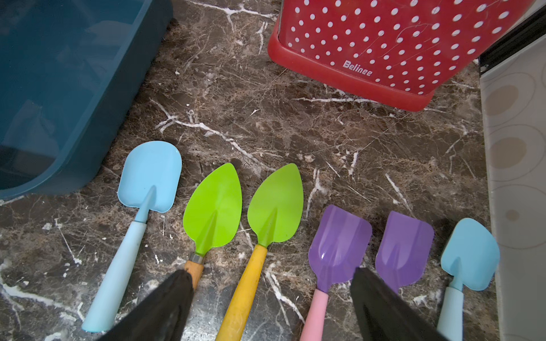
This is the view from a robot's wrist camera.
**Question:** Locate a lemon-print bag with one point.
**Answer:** I can't spot any lemon-print bag.

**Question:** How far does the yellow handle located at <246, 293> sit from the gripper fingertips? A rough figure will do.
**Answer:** Roughly 15 cm.

